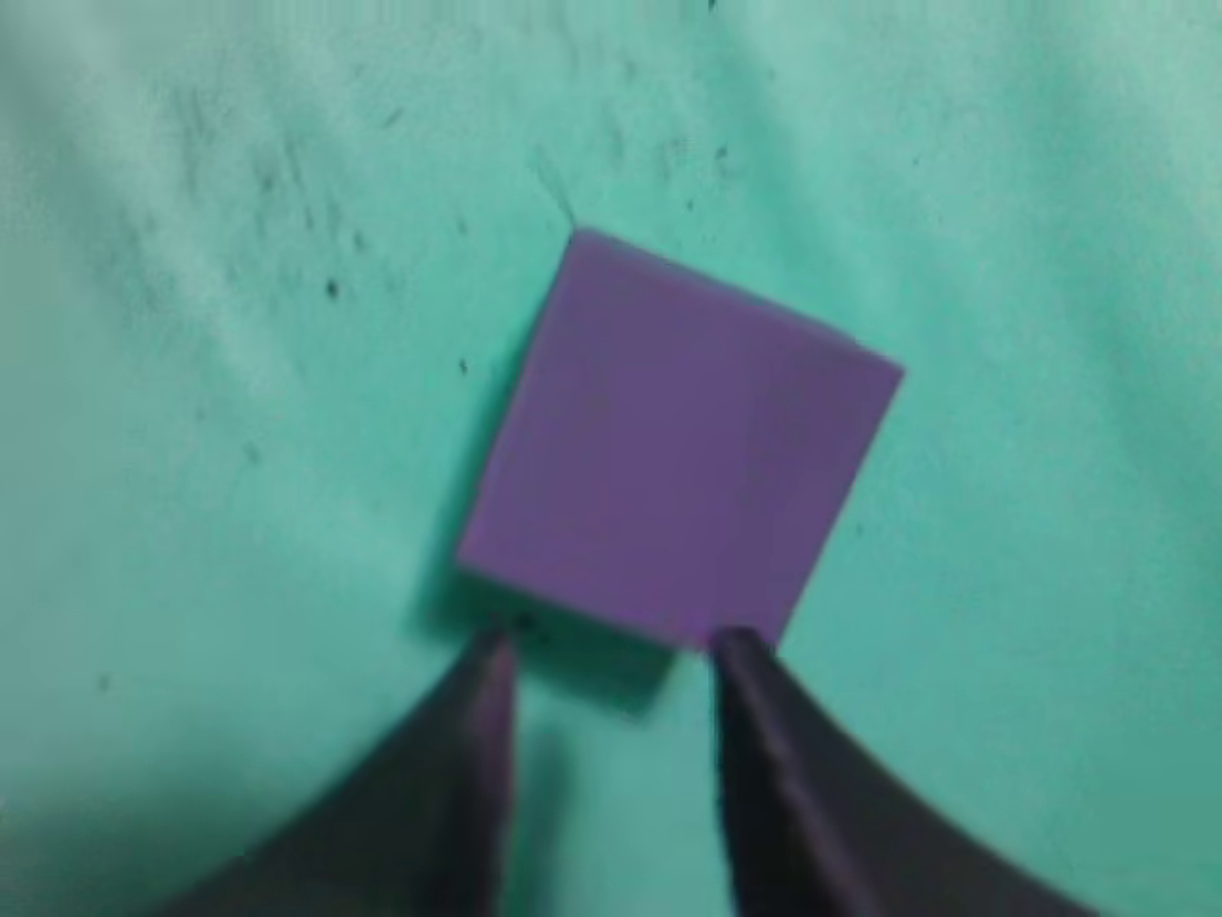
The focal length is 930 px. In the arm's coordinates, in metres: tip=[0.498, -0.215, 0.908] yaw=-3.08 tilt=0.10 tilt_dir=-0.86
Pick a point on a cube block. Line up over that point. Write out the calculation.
Cube block: pixel (678, 470)
Spot straight below the gripper: (615, 511)
Gap right in the picture ≈ 0.010 m
Gap up in the picture ≈ 0.007 m
Picture right, in the arm's axes = (cos(yaw), sin(yaw)) = (cos(-3.08), sin(-3.08)) = (-0.998, -0.062)
Picture up, in the arm's axes = (-sin(yaw), cos(yaw)) = (0.062, -0.998)
Move = gap right × picture right + gap up × picture up = 0.010 × (-0.998, -0.062) + 0.007 × (0.062, -0.998) = (-0.010, -0.008) m
Goal = tip + move = (0.498, -0.215) + (-0.010, -0.008) = (0.488, -0.223) m
Distance to move = √((-0.010)² + (-0.008)²) = 0.013 m
Lined up to begin with (within 0.02 m)? 0.013 < 0.02, so yes
